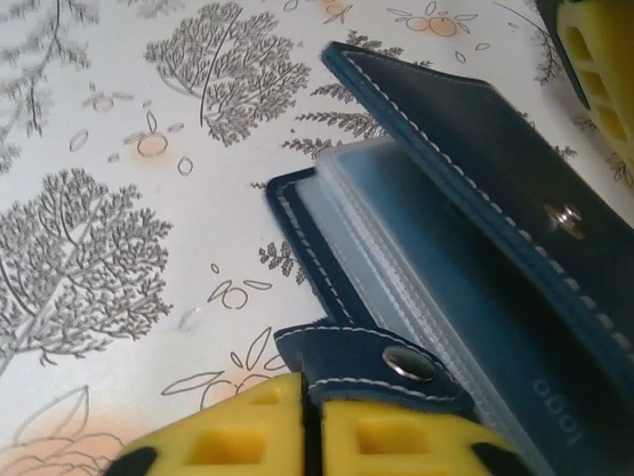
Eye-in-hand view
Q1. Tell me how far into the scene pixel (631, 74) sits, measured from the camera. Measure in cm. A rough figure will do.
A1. It's 11 centimetres away.

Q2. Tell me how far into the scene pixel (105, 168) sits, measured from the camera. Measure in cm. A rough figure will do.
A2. It's 13 centimetres away.

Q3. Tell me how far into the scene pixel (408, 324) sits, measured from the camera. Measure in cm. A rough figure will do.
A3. It's 10 centimetres away.

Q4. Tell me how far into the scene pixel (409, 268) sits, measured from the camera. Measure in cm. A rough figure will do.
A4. It's 10 centimetres away.

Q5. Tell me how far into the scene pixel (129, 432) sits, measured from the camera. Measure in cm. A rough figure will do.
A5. It's 9 centimetres away.

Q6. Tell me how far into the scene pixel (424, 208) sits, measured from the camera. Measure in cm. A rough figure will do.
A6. It's 11 centimetres away.

